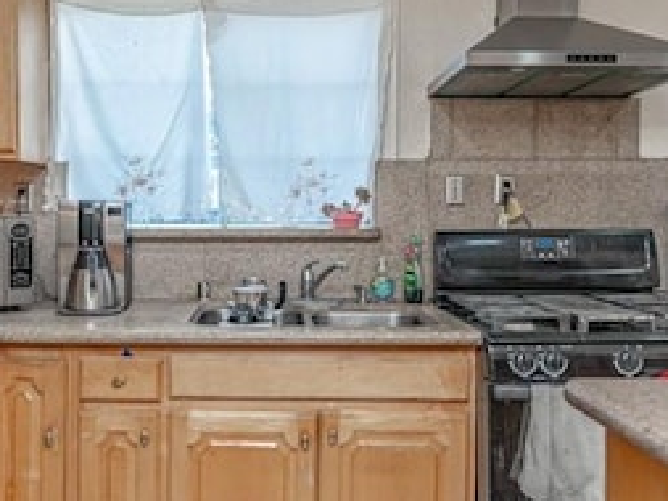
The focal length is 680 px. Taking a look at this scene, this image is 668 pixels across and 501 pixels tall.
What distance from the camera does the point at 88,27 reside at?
98.3 inches

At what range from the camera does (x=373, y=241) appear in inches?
104

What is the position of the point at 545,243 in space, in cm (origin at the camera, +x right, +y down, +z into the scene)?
(78, -4, 266)

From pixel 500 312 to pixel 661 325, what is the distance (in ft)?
1.44

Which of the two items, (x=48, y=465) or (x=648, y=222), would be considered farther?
(x=648, y=222)

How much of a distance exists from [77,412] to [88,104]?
120cm

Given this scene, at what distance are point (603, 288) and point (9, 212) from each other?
2.25 metres

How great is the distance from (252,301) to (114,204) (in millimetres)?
590

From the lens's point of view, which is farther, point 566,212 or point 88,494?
point 566,212

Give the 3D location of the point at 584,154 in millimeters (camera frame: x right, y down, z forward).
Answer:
(957, -387, 2734)

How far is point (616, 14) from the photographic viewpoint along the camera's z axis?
2743 mm

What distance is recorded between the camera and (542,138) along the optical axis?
2716 mm

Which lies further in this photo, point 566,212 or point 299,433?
point 566,212

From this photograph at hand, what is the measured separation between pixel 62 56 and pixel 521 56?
1.67m

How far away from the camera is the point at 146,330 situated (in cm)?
194

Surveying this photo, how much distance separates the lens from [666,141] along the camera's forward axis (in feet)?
9.13

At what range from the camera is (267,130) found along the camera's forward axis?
8.52 ft

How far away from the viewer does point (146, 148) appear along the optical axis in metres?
2.55

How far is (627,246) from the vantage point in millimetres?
2692

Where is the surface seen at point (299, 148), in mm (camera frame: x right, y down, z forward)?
(-146, -404, 2620)

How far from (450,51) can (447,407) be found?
1402 mm
